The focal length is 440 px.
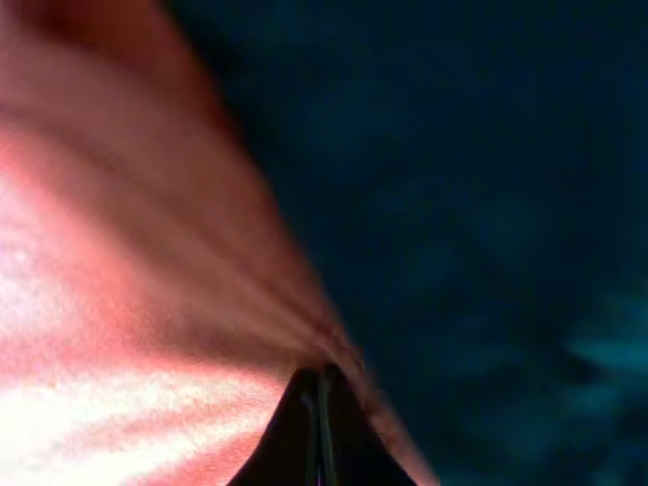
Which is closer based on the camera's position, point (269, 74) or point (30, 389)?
point (269, 74)

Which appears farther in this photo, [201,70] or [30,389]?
[30,389]

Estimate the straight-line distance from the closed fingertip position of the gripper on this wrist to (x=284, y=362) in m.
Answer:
0.011

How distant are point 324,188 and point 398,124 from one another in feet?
0.059

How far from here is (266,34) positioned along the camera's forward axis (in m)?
0.071

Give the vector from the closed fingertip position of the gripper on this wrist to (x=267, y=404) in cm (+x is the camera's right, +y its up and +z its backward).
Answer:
(-1.1, -0.1, -0.2)

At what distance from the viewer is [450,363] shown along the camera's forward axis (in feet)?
0.297

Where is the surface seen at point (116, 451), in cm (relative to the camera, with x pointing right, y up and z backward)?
(-5.0, -5.0, -10.4)

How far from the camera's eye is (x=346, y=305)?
9.1 centimetres

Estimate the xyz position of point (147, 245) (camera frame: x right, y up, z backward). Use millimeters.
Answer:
(-36, 0, -88)

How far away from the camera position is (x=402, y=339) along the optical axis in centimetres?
9.1

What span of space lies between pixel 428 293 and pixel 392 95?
3.9 centimetres

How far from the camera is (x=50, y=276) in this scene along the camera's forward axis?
90 mm

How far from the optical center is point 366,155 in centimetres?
7.8

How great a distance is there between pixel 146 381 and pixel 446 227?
0.072m

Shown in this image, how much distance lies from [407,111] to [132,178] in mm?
53

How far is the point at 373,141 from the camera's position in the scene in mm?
76

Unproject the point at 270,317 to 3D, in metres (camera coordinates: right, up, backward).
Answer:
(-0.011, -0.016, -0.093)

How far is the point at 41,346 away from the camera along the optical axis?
0.096 meters

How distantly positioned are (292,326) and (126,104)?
0.054m

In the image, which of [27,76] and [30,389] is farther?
[30,389]

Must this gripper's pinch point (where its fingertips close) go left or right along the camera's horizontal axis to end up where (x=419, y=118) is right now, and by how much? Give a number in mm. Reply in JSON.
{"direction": "right", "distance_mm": 17}

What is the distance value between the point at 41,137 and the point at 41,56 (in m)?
0.014

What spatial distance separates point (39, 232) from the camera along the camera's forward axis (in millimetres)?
87
